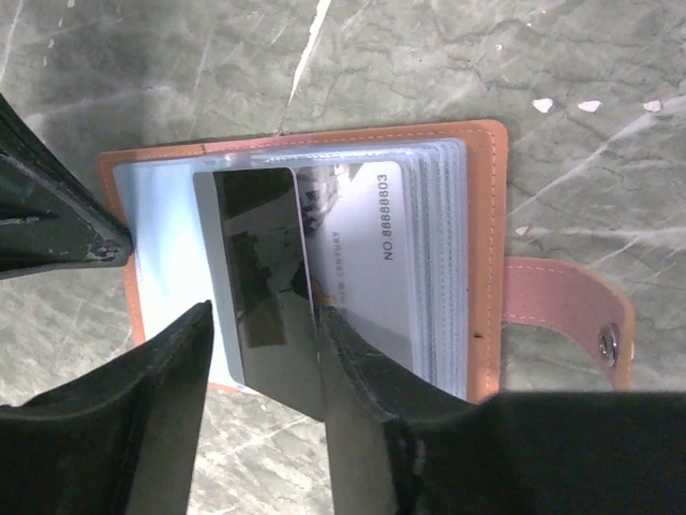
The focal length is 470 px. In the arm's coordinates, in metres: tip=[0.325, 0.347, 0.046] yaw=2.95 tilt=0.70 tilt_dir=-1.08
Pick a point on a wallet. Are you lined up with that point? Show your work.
Wallet: pixel (546, 294)
Spot straight below the gripper: (274, 304)
Offset right in the image: about 0.079 m
Offset up in the image: about 0.009 m
Image right, in the arm's axes = (cos(yaw), sin(yaw)) = (cos(2.95), sin(2.95)) = (-0.982, 0.190)
Image up, in the arm's axes = (-sin(yaw), cos(yaw)) = (-0.190, -0.982)
Move = offset right * image right + offset up * image up = 0.079 * (-0.982, 0.190) + 0.009 * (-0.190, -0.982) = (-0.079, 0.006) m
New position = tip + move = (0.325, 0.347) + (-0.079, 0.006) = (0.246, 0.353) m
Length of the move = sqrt((-0.079)^2 + 0.006^2) = 0.079 m
Lined up (within 0.02 m)? 0.079 >= 0.02, so no
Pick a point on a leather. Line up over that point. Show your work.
Leather: pixel (482, 133)
Spot straight below the gripper: (274, 304)
Offset right in the image: about 0.054 m
Offset up in the image: about 0.056 m
Image right, in the arm's axes = (cos(yaw), sin(yaw)) = (cos(2.95), sin(2.95)) = (-0.982, 0.190)
Image up, in the arm's axes = (-sin(yaw), cos(yaw)) = (-0.190, -0.982)
Move = offset right * image right + offset up * image up = 0.054 * (-0.982, 0.190) + 0.056 * (-0.190, -0.982) = (-0.064, -0.045) m
New position = tip + move = (0.325, 0.347) + (-0.064, -0.045) = (0.261, 0.302) m
Length of the move = sqrt((-0.064)^2 + (-0.045)^2) = 0.078 m
Already lined up (within 0.02 m)? 0.078 >= 0.02, so no
